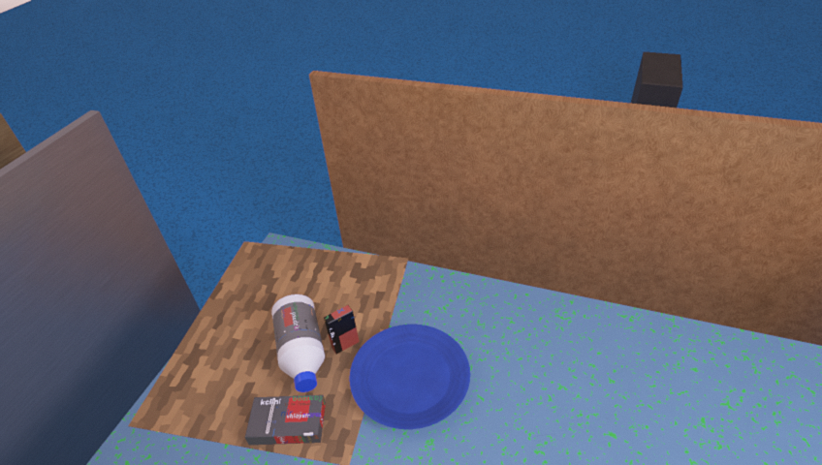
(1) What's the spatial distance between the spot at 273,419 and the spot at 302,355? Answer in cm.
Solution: 9.1
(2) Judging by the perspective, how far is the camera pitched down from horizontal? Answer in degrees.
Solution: 42
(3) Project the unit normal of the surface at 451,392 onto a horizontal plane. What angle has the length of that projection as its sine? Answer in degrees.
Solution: 21
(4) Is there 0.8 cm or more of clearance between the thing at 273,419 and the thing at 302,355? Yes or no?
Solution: no
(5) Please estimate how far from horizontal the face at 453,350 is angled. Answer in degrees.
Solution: 22
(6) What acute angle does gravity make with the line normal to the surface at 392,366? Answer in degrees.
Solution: 0
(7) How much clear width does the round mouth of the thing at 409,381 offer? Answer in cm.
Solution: 16.7
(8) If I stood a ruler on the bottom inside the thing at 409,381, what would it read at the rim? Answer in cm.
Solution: 1.1
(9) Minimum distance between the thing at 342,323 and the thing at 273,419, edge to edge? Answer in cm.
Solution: 8.1
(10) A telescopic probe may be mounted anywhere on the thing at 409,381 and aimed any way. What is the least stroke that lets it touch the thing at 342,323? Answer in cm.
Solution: 1.7
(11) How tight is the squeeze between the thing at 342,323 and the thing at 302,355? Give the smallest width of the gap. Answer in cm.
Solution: 1.1
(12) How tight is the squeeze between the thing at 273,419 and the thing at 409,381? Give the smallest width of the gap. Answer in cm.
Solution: 3.8
